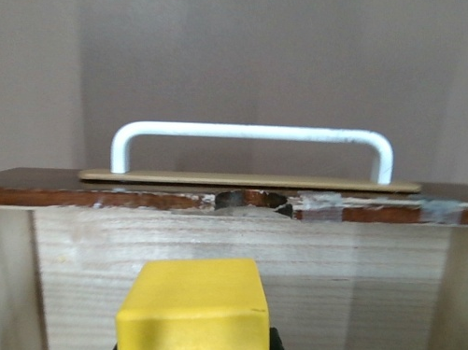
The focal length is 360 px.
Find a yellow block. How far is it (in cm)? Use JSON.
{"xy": [191, 316], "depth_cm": 11.5}
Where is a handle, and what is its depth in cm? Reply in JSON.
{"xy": [376, 141], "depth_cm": 20.4}
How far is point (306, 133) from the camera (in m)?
0.204
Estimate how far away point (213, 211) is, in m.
0.183
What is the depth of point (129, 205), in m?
0.178
